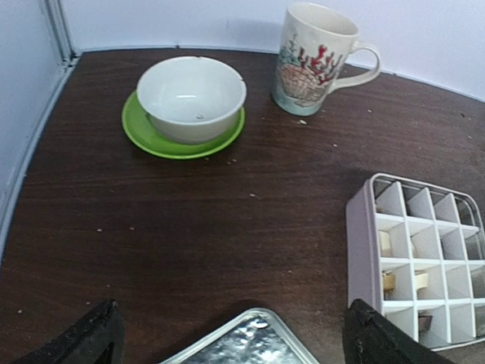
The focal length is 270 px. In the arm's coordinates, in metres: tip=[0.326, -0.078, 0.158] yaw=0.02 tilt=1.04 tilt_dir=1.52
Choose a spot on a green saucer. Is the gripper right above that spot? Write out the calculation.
Green saucer: pixel (137, 126)
Spot straight below the gripper: (212, 333)
Offset right in the picture ≈ -0.099 m
Offset up in the picture ≈ 0.215 m
Picture right, in the arm's axes = (cos(yaw), sin(yaw)) = (cos(0.02), sin(0.02)) = (1.000, 0.020)
Picture up, in the arm's axes = (-sin(yaw), cos(yaw)) = (-0.020, 1.000)
Move = offset right × picture right + offset up × picture up = -0.099 × (1.000, 0.020) + 0.215 × (-0.020, 1.000) = (-0.103, 0.213) m
New position = tip + move = (0.326, -0.078) + (-0.103, 0.213) = (0.223, 0.135) m
Length of the move = √((-0.103)² + 0.213²) = 0.237 m
Lined up (within 0.02 m)? 0.237 ≥ 0.02, so no
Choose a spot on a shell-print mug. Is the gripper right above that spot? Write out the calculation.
Shell-print mug: pixel (318, 37)
Spot straight below the gripper: (212, 333)
Offset right in the picture ≈ 0.094 m
Offset up in the picture ≈ 0.265 m
Picture right, in the arm's axes = (cos(yaw), sin(yaw)) = (cos(0.02), sin(0.02)) = (1.000, 0.020)
Picture up, in the arm's axes = (-sin(yaw), cos(yaw)) = (-0.020, 1.000)
Move = offset right × picture right + offset up × picture up = 0.094 × (1.000, 0.020) + 0.265 × (-0.020, 1.000) = (0.089, 0.267) m
New position = tip + move = (0.326, -0.078) + (0.089, 0.267) = (0.415, 0.189) m
Length of the move = √(0.089² + 0.267²) = 0.281 m
Lined up (within 0.02 m)? 0.281 ≥ 0.02, so no
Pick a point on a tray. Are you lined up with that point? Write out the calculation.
Tray: pixel (431, 224)
Spot straight below the gripper: (212, 333)
Offset right in the picture ≈ 0.229 m
Offset up in the picture ≈ 0.087 m
Picture right, in the arm's axes = (cos(yaw), sin(yaw)) = (cos(0.02), sin(0.02)) = (1.000, 0.020)
Picture up, in the arm's axes = (-sin(yaw), cos(yaw)) = (-0.020, 1.000)
Move = offset right × picture right + offset up × picture up = 0.229 × (1.000, 0.020) + 0.087 × (-0.020, 1.000) = (0.227, 0.092) m
New position = tip + move = (0.326, -0.078) + (0.227, 0.092) = (0.553, 0.014) m
Length of the move = √(0.227² + 0.092²) = 0.245 m
Lined up (within 0.02 m)? 0.245 ≥ 0.02, so no
